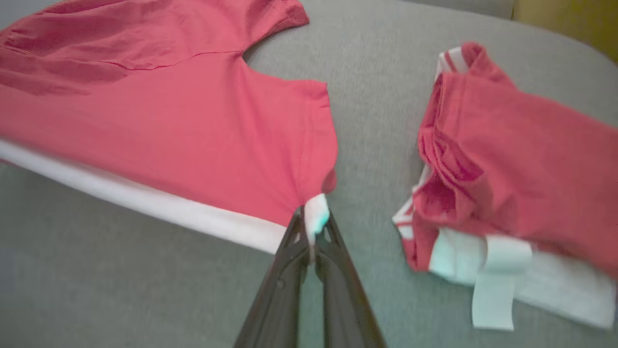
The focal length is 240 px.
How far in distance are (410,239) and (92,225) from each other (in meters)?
0.23

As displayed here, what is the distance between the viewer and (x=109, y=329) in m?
0.15

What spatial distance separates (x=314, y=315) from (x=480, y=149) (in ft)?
0.47

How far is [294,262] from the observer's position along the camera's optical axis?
0.08 m

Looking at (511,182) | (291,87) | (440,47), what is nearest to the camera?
(511,182)

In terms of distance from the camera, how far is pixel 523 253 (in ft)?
0.44

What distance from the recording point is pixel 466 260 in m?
0.14

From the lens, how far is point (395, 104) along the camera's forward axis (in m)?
0.20

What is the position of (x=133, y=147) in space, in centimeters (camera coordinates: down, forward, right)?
(-3.5, 17.7, -13.3)

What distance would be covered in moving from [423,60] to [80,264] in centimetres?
33.6

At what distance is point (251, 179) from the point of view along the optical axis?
0.16m

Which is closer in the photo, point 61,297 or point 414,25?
point 61,297

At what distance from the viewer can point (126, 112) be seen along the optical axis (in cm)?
19.1

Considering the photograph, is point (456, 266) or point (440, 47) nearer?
point (456, 266)

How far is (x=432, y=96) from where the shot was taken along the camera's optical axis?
181 millimetres

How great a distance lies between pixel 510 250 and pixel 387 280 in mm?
73

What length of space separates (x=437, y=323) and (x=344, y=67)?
219 millimetres

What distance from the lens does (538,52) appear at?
255 millimetres

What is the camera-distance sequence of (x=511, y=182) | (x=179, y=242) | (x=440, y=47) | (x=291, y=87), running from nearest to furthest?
1. (x=511, y=182)
2. (x=179, y=242)
3. (x=291, y=87)
4. (x=440, y=47)

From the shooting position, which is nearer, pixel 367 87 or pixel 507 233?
pixel 507 233

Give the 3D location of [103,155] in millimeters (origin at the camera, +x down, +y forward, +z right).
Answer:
(-28, 171, -152)

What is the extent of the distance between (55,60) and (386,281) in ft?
1.11

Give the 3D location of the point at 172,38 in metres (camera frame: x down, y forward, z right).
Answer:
(-0.158, 0.237, -0.140)
